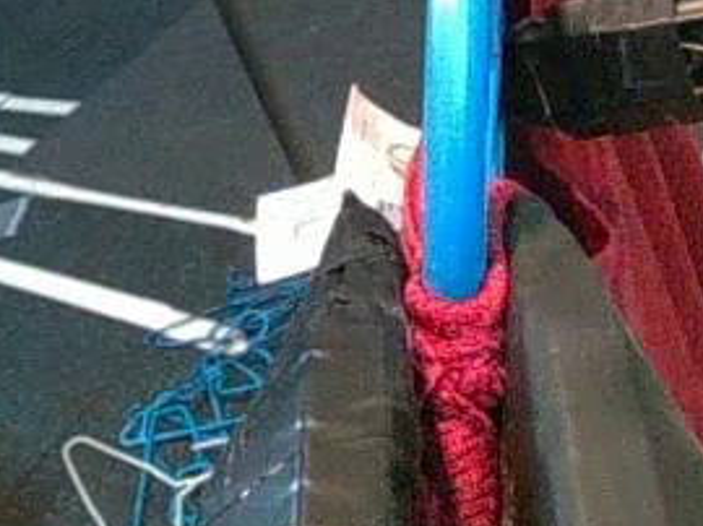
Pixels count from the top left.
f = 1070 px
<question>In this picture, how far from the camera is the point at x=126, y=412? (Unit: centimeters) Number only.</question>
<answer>125.5</answer>
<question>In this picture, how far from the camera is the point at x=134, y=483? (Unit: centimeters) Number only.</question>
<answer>118.0</answer>
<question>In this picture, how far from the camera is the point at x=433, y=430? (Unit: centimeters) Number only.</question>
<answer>8.1</answer>
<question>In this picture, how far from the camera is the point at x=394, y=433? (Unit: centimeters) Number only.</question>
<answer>7.0</answer>
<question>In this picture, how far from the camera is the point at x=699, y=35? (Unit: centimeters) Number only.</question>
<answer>19.8</answer>
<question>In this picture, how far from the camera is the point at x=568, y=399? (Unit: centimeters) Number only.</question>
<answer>7.1</answer>
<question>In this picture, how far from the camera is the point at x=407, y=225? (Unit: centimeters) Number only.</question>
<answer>9.2</answer>
